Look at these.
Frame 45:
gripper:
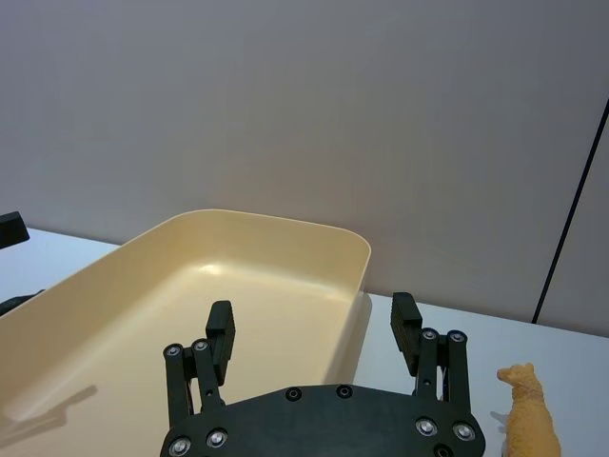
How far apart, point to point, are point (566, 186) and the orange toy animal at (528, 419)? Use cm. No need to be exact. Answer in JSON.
{"value_cm": 21}

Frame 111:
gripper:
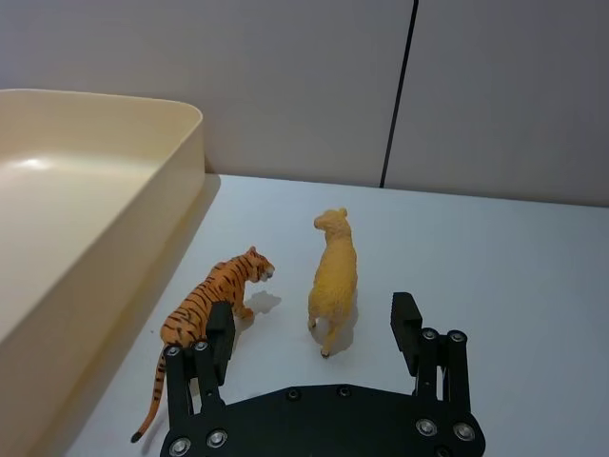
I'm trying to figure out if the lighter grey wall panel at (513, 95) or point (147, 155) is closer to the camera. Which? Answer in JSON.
{"value": "lighter grey wall panel at (513, 95)"}

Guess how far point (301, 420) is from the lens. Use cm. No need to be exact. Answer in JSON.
{"value_cm": 11}

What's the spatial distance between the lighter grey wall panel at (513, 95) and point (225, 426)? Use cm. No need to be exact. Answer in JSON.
{"value_cm": 37}

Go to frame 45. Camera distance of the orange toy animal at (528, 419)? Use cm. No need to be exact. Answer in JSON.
{"value_cm": 24}

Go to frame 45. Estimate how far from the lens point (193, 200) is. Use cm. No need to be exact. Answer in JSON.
{"value_cm": 48}

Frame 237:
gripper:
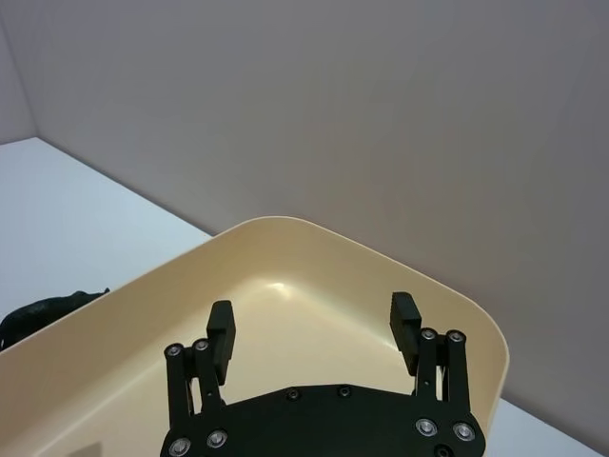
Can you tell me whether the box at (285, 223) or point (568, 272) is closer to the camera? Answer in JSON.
{"value": "point (568, 272)"}

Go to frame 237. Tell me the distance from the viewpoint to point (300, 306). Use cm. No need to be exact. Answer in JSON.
{"value_cm": 37}

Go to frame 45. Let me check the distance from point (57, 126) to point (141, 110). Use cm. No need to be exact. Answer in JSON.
{"value_cm": 14}

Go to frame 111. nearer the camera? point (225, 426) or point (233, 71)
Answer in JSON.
{"value": "point (225, 426)"}

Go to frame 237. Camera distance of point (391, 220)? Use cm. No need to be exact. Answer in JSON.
{"value_cm": 31}

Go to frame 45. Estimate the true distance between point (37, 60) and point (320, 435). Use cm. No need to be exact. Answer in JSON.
{"value_cm": 55}

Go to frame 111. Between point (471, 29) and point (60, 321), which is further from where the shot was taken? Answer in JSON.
{"value": "point (471, 29)"}

